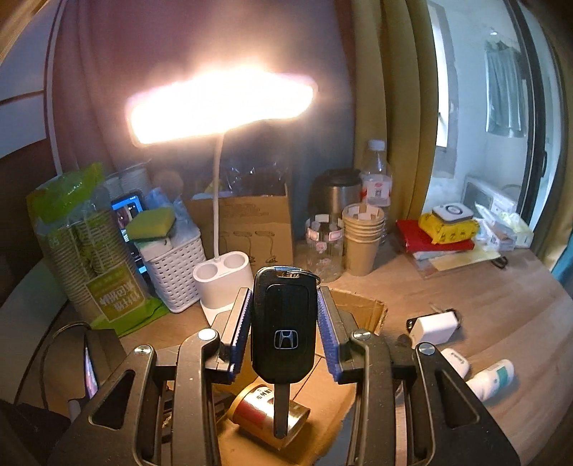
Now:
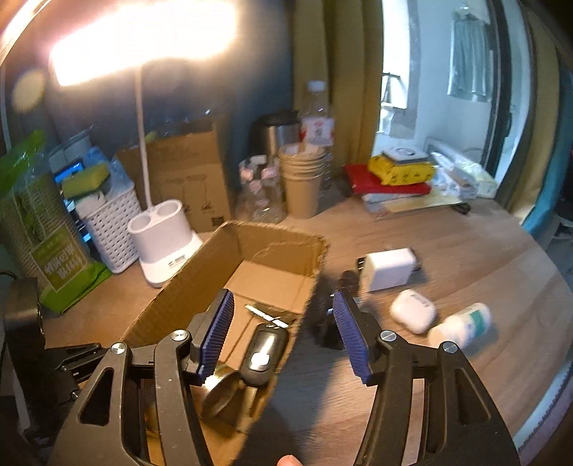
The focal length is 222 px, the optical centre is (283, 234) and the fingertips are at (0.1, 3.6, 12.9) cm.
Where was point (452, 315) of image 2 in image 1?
[482, 370]
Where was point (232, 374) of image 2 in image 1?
[305, 413]
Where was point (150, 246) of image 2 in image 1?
[214, 293]
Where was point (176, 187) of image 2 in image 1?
[243, 239]
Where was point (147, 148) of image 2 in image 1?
[218, 204]
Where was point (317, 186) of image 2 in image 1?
[376, 247]
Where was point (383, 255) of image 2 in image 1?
[431, 319]
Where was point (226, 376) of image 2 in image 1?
[301, 415]
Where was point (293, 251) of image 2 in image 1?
[355, 312]
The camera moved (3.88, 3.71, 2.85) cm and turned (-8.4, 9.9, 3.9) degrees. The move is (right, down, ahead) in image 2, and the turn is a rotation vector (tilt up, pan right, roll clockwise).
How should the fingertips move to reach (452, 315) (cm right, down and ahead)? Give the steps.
Match in image 1: (482, 370)
Lens distortion: too large to triangulate
Depth by eye ≈ 17.6 cm
Right of the camera ≈ 18.4 cm
Down from the camera ≈ 8.8 cm
Offset = (right, down, depth) - fingertips = (18.4, 8.8, 17.6) - (0.1, 3.6, 12.9) = (18.3, 5.2, 4.7) cm
Between the fingers? no
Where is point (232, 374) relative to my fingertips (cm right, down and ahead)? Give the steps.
Match in image 1: (305, 413)
Lens distortion: too large to triangulate
Depth by eye ≈ 14.5 cm
Right of the camera ≈ -4.0 cm
Down from the camera ≈ 11.0 cm
Offset = (right, down, depth) - fingertips = (-4.0, 11.0, 14.5) - (0.1, 3.6, 12.9) = (-4.1, 7.4, 1.6) cm
Between the fingers? no
